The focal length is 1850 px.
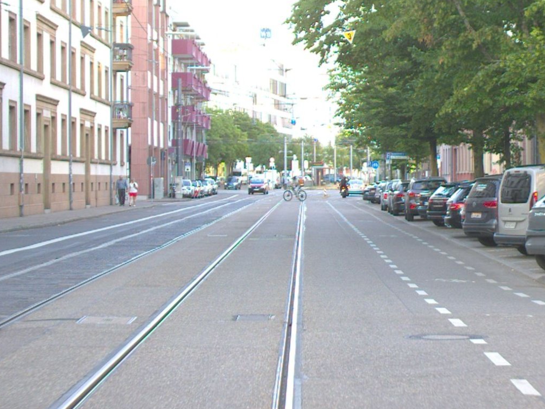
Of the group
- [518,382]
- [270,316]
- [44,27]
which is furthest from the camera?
[44,27]

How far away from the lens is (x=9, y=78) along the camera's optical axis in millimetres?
62946

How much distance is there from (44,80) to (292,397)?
59.7 metres

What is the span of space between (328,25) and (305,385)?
48.5m

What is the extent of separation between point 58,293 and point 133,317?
420 cm

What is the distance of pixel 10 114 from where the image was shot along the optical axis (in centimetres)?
6370

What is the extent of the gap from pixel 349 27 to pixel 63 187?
21.9 m

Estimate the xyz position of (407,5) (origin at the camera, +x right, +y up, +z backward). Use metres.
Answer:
(3.57, 5.21, -48.58)

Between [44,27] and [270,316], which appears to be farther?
[44,27]

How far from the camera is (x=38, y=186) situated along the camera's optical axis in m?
69.9

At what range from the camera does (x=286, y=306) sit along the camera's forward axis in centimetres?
2176

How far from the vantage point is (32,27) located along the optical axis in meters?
69.0

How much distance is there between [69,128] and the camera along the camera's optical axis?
78.0 m

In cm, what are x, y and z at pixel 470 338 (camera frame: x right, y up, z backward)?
(185, -124, -1717)

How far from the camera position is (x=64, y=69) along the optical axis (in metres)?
77.4

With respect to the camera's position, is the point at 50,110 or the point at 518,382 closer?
the point at 518,382

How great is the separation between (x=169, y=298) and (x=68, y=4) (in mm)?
56158

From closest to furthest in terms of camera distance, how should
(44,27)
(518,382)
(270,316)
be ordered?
1. (518,382)
2. (270,316)
3. (44,27)

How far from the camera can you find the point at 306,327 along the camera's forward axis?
19166 mm

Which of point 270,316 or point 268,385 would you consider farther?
point 270,316

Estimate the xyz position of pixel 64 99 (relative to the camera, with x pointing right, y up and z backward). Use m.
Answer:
(-8.62, 4.34, -76.89)

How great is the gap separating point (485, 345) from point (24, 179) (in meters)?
52.1

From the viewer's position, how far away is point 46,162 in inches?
2838
